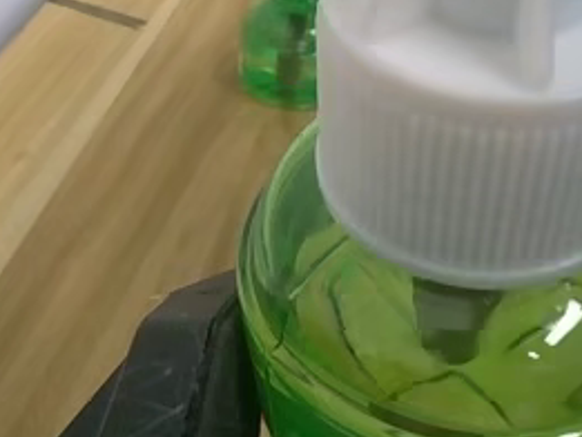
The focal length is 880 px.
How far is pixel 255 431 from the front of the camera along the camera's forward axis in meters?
0.085

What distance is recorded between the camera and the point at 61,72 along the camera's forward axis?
37.0 centimetres

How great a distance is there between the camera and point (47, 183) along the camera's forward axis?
32.1 cm

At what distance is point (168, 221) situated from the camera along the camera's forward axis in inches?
12.17

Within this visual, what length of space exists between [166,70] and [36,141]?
6.7 centimetres

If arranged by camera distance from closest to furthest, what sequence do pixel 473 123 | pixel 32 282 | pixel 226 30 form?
pixel 473 123
pixel 32 282
pixel 226 30

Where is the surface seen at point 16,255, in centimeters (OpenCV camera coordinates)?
(-8.8, 1.1, 29.4)

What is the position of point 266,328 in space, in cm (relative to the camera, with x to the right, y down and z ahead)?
(-0.2, 0.9, 7.6)

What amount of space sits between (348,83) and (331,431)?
0.030 m

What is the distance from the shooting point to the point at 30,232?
302 mm

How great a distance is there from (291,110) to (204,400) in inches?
11.17

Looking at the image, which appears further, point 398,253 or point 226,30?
point 226,30

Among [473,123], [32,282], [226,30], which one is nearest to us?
[473,123]

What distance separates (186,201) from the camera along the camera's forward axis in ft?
1.043

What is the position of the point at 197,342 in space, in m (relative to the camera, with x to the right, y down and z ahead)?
(-0.008, 0.010, 0.076)

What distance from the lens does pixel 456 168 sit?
5.7cm

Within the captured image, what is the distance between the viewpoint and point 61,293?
0.282 m

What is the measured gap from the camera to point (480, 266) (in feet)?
0.201

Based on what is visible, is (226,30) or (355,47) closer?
(355,47)

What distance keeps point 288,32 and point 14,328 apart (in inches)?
5.67

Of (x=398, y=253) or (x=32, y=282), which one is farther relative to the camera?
(x=32, y=282)

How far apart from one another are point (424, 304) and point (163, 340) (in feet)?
0.077
